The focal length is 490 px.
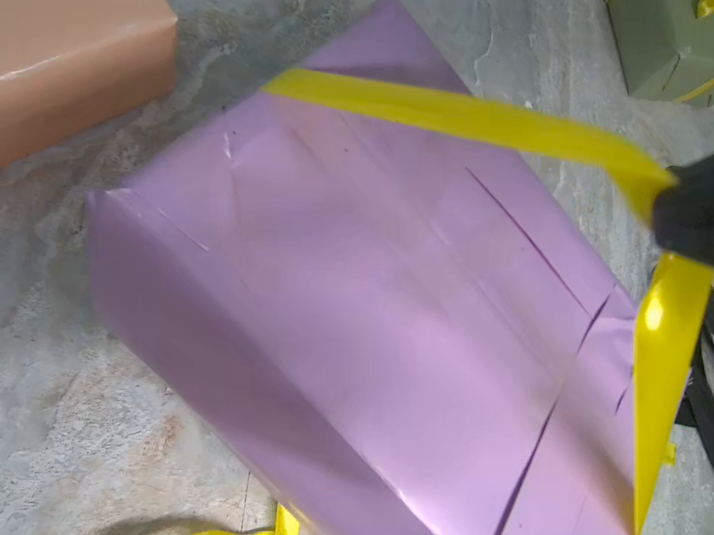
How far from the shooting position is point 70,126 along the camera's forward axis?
0.284 metres

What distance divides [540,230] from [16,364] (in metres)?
0.268

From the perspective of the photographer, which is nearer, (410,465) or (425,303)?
(410,465)

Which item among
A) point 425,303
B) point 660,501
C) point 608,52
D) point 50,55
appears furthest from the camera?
point 608,52

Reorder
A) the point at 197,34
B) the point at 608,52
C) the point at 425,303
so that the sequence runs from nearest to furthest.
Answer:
the point at 425,303
the point at 197,34
the point at 608,52

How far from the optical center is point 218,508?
0.263m

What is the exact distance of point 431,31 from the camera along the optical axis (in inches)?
17.01

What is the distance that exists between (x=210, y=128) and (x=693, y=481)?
0.469m

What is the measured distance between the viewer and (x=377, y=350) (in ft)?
0.578

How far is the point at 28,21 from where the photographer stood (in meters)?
0.243

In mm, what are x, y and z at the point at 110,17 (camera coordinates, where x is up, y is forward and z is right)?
(115, 259, -123)

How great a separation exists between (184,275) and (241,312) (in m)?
0.022

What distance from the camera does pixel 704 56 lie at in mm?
483

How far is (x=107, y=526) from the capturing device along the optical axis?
24.1 cm

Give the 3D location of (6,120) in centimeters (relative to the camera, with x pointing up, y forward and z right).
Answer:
(6.6, 25.0, -17.2)

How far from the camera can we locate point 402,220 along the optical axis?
0.201 m

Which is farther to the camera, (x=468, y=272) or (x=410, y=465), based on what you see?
(x=468, y=272)

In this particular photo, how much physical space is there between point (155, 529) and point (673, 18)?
1.907 feet

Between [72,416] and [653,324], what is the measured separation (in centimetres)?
26.4

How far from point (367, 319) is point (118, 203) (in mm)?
89

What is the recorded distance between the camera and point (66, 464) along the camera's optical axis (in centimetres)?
24.2

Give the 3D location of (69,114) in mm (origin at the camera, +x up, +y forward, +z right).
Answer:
(76, 277, -156)

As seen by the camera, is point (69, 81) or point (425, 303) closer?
point (425, 303)
